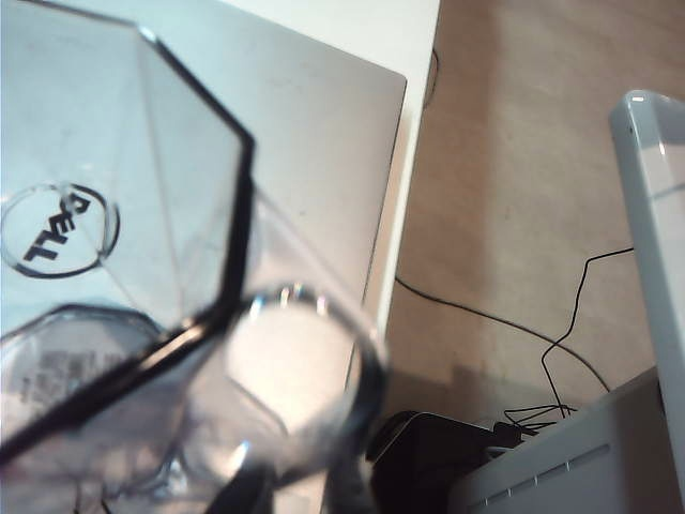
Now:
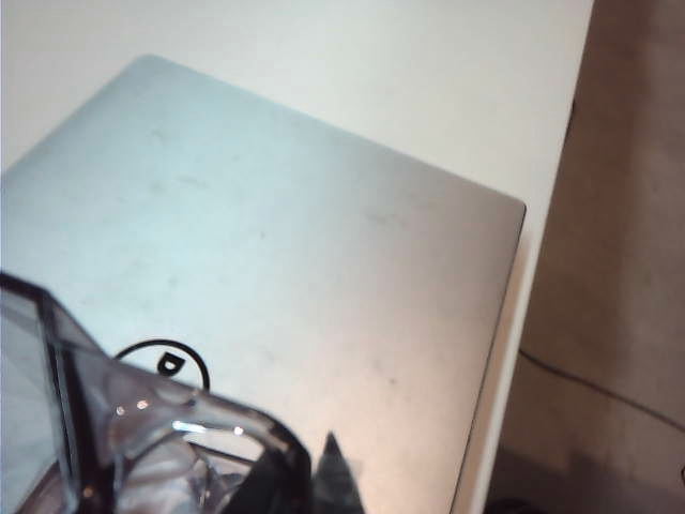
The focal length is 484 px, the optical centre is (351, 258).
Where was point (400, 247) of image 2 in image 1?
[299, 108]
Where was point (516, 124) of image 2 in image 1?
[391, 21]
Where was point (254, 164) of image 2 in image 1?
[145, 31]
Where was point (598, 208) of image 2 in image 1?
[464, 154]
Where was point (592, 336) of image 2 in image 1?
[464, 267]
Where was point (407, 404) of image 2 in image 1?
[318, 228]
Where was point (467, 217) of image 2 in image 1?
[356, 86]
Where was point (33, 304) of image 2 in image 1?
out of view
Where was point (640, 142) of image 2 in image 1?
[496, 95]
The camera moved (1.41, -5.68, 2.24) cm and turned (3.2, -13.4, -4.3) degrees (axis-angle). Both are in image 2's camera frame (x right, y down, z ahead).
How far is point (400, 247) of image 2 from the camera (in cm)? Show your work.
Same point in image 1: (299, 108)
Lens distortion: small
Corrected for the turn = (299, 108) rotated by (-3.2, 13.4, 4.3) degrees = (423, 137)
Parallax in y = 137 - 247 = -110 px
Pixels from centre = 137 - 258 = -121 px
Depth = (focal length × move down - pixels from centre × move ahead) / parallax = (484 × (-5.68) - (-121) × 2.24) / (-110) = (-2749.12 - (-271.04)) / (-110) = -2478.08 / (-110) = 22.5 cm
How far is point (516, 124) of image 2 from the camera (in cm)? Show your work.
Same point in image 1: (391, 21)
Lens distortion: small
Corrected for the turn = (391, 21) rotated by (-3.2, 13.4, 4.3) degrees = (524, 50)
Parallax in y = 50 - 124 = -74 px
Pixels from centre = 50 - 258 = -208 px
Depth = (focal length × move down - pixels from centre × move ahead) / parallax = (484 × (-5.68) - (-208) × 2.24) / (-74) = (-2749.12 - (-465.92)) / (-74) = -2283.2 / (-74) = 30.9 cm
